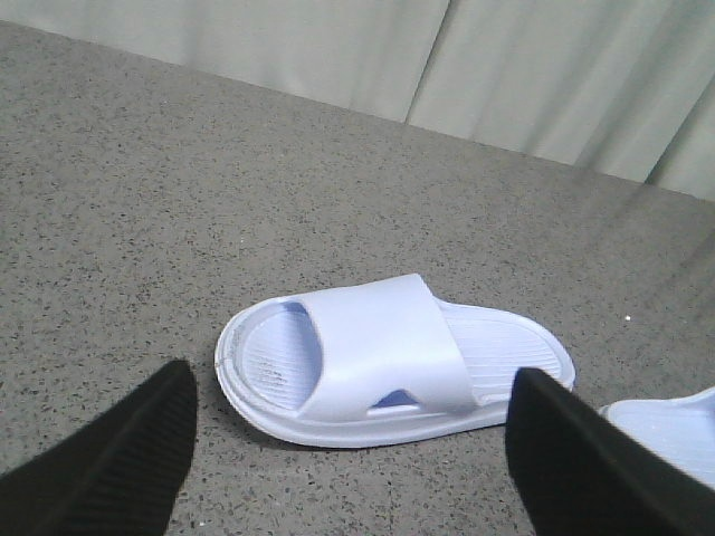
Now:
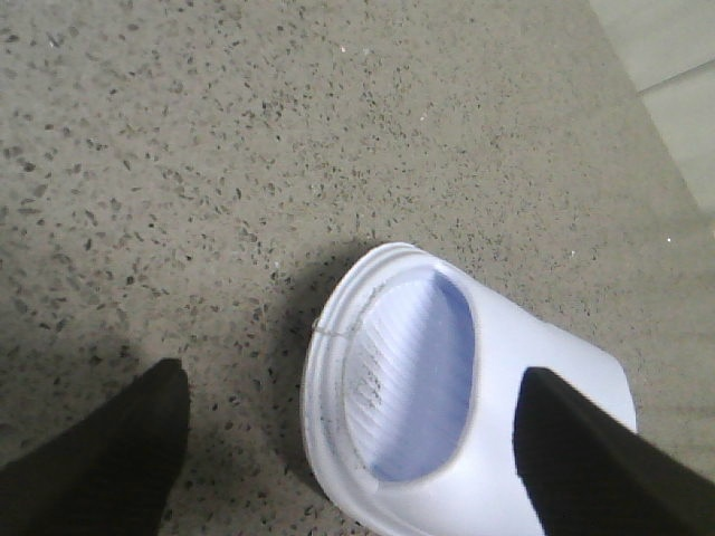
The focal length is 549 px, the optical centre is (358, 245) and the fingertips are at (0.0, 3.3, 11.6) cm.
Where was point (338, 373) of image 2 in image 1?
[235, 374]
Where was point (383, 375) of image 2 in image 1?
[280, 369]
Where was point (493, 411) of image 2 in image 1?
[334, 344]
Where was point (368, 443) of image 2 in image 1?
[286, 401]
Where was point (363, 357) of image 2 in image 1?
[257, 365]
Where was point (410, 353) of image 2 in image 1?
[295, 351]
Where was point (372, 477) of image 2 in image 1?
[292, 410]
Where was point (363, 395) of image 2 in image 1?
[268, 381]
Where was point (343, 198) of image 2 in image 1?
[214, 308]
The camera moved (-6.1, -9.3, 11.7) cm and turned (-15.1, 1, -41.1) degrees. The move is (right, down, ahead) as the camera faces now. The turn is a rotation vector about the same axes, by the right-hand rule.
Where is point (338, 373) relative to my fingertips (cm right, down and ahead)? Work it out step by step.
In image 1: (235, 374)
Lens distortion: small
Corrected for the turn = (235, 374) rotated by (15.1, -1, 41.1) degrees = (222, 124)
Disparity in y = 124 − 373 = -249 px
Pixels from centre = 124 − 245 = -121 px
Depth = (focal length × move down − pixels from centre × move ahead) / disparity = (549 × (-9.3) − (-121) × 11.7) / (-249) = (-5105.7 − (-1415.7)) / (-249) = -3690 / (-249) = 14.8 cm
Right of the camera = (x − centre x) × depth / focal length = (338 − 358) × 14.8 / 549 = -0.5 cm
Down from the camera = (y − centre y) × depth / focal length = (373 − 245) × 14.8 / 549 = 3.5 cm
From the fingertips = (right, down, depth) − fingertips = (-0.5, 3.5, 14.8) − (0.0, 3.3, 11.6) = (-0.5, 0.2, 3.2) cm
Is that point where the fingertips would close? no
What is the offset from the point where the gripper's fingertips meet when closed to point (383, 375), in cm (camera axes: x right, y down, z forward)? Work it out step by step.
In image 1: (280, 369)
Lens distortion: small
Corrected for the turn = (280, 369) rotated by (15.1, -1, 41.1) degrees = (259, 150)
Disparity in y = 150 − 375 = -225 px
Pixels from centre = 150 − 245 = -95 px
Depth = (focal length × move down − pixels from centre × move ahead) / disparity = (549 × (-9.3) − (-95) × 11.7) / (-225) = (-5105.7 − (-1111.5)) / (-225) = -3994.2 / (-225) = 17.8 cm
Right of the camera = (x − centre x) × depth / focal length = (383 − 358) × 17.8 / 549 = 0.8 cm
Down from the camera = (y − centre y) × depth / focal length = (375 − 245) × 17.8 / 549 = 4.2 cm
From the fingertips = (right, down, depth) − fingertips = (0.8, 4.2, 17.8) − (0.0, 3.3, 11.6) = (0.8, 0.9, 6.2) cm
Is that point where the fingertips would close? no
